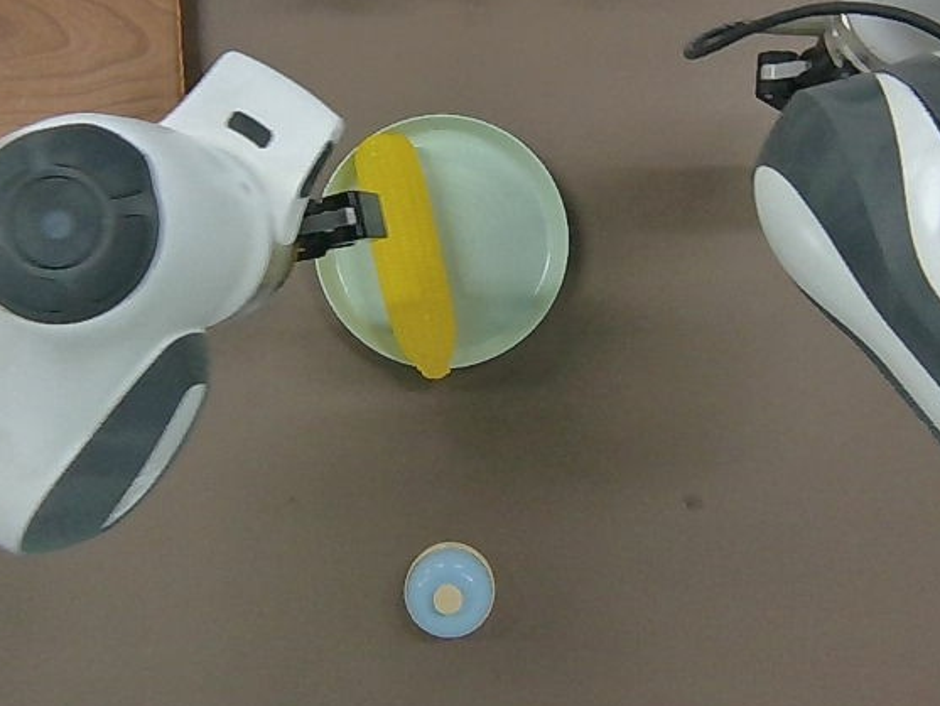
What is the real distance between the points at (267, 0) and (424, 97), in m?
0.141
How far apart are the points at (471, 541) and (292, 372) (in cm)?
17.8
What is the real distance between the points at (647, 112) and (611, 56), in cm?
5.1
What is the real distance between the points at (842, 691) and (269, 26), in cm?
64.0
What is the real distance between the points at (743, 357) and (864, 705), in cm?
25.8
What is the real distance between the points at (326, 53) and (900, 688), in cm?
61.9
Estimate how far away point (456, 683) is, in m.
0.818
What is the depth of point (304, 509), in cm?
83.8
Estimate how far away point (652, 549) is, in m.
0.838
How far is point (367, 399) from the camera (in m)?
0.841
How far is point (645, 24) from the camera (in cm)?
87.3
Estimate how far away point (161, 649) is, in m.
0.822
